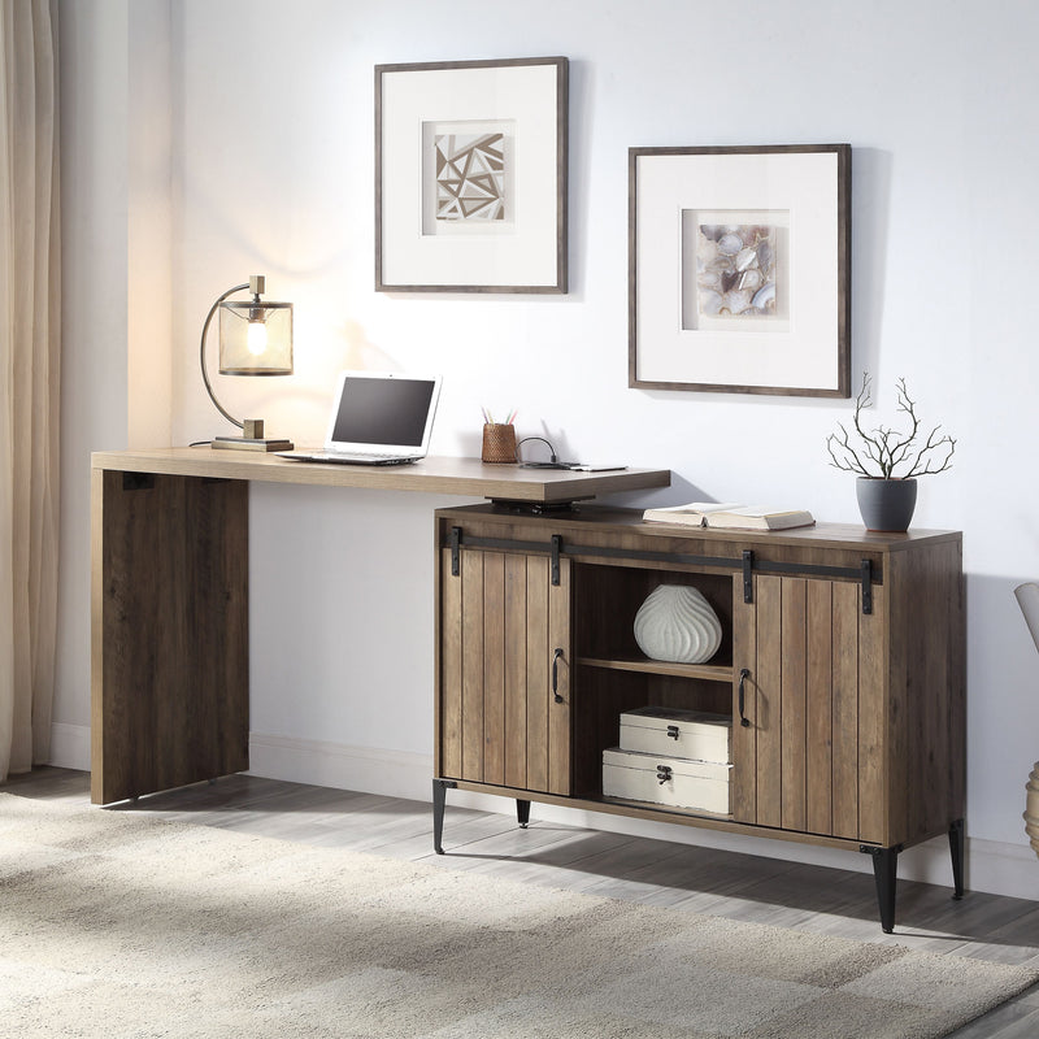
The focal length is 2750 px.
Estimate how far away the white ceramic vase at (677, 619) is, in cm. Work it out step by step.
Edges: (633, 625), (721, 625)
Real span: about 20.7 cm
Apparent span = 721 - 633 = 88 px
Depth = focal length * real span / apparent span = 2750 * 20.7 / 88 = 646.9 cm
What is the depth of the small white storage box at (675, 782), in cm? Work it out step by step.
Edges: (602, 773), (730, 792)
Real span: about 30.4 cm
Apparent span = sqrt((730 - 602)^2 + (792 - 773)^2) = 129 px
Depth = focal length * real span / apparent span = 2750 * 30.4 / 129 = 648.1 cm
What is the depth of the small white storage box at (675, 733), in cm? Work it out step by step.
Edges: (619, 726), (730, 741)
Real span: about 26.7 cm
Apparent span = sqrt((730 - 619)^2 + (741 - 726)^2) = 112 px
Depth = focal length * real span / apparent span = 2750 * 26.7 / 112 = 655.6 cm
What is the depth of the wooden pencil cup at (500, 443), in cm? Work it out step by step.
Edges: (500, 423), (500, 464)
Real span: about 10.8 cm
Apparent span = 464 - 423 = 41 px
Depth = focal length * real span / apparent span = 2750 * 10.8 / 41 = 724.4 cm
